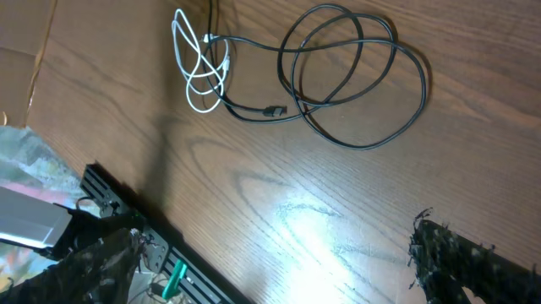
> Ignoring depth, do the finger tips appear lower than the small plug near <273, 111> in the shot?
Yes.
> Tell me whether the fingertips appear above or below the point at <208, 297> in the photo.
Above.
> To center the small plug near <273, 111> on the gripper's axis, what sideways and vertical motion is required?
1 cm to the right, 5 cm down.
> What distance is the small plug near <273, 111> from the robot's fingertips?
Roughly 33 cm.
